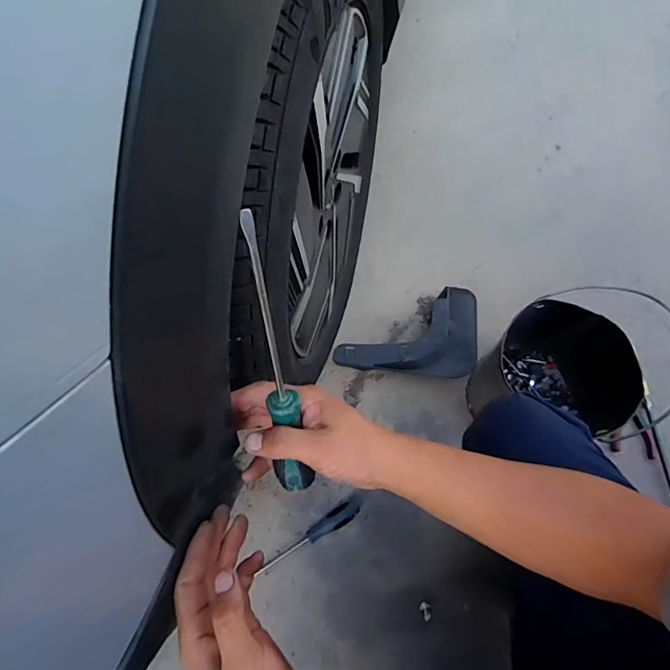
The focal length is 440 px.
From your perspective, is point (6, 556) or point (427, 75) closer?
point (6, 556)

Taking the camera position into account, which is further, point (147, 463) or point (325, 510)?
point (325, 510)

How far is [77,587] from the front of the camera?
18.65 inches

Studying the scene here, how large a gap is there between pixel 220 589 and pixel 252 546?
0.516 metres

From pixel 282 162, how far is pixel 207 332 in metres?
0.184

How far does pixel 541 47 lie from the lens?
53.67 inches

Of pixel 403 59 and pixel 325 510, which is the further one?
pixel 403 59

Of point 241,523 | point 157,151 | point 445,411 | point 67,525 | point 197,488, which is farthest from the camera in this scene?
point 445,411

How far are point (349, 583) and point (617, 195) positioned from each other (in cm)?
123.5

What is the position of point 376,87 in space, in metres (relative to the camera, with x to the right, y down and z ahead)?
(0.078, -0.461, 0.791)

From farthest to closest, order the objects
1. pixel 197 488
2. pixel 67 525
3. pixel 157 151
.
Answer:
pixel 67 525 → pixel 197 488 → pixel 157 151

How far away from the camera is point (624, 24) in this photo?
1.422 meters

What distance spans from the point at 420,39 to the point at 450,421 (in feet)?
4.031

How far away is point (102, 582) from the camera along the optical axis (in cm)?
49.6

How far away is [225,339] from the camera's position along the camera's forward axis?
0.906 ft

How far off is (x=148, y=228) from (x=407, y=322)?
824 mm

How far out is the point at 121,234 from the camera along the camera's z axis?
6.35 inches

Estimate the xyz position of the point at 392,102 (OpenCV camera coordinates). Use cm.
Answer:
(17.2, -69.5, 126.7)

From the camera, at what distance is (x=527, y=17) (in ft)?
4.695

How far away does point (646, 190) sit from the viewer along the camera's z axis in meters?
1.192

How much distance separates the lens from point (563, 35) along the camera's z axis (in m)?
1.391

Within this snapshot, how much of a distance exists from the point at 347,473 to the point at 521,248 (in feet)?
3.069

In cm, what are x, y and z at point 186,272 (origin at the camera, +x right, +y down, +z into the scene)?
(-7.2, -3.0, 21.3)
